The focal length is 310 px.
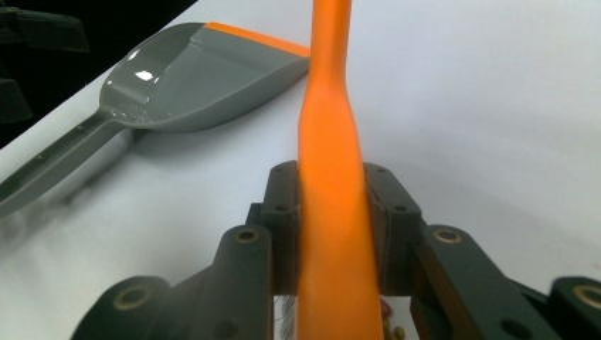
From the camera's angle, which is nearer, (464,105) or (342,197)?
(342,197)

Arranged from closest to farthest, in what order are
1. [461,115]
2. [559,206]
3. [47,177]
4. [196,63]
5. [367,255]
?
[367,255] → [559,206] → [461,115] → [47,177] → [196,63]

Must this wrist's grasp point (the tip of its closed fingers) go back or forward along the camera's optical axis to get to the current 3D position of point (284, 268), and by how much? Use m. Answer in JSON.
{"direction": "back", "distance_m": 0.039}

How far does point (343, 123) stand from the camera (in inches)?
3.60

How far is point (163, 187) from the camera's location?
8.55 inches

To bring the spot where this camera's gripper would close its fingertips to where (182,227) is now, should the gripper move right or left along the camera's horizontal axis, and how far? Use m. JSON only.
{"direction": "left", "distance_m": 0.082}

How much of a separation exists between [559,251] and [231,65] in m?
0.259

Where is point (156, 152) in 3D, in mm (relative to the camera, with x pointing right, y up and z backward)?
(-114, 14, -244)

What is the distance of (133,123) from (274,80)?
10.3 cm

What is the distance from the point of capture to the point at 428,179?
156 mm

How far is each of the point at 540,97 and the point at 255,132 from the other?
0.169m

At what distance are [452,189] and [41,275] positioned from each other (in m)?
0.263

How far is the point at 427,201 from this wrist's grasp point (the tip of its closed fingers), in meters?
0.065

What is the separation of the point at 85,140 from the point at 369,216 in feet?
0.738

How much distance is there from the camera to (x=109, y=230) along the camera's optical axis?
0.692ft

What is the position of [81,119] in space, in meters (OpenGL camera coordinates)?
(-0.230, 0.052, -0.322)

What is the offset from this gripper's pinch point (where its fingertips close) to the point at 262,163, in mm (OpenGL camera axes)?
(-33, 10, -87)

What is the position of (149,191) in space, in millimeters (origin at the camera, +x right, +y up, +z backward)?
(-107, -16, -219)

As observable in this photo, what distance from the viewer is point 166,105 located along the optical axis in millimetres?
276

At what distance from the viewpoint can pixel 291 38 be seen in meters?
0.277

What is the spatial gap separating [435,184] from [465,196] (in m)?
0.014

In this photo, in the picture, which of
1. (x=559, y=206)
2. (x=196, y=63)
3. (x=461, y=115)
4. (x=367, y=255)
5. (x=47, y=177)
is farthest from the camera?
(x=196, y=63)

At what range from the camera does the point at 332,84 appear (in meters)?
0.097

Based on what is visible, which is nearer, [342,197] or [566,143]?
[342,197]

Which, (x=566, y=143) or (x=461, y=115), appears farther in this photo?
(x=461, y=115)

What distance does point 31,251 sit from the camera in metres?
0.225

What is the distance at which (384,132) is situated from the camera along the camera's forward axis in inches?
7.17
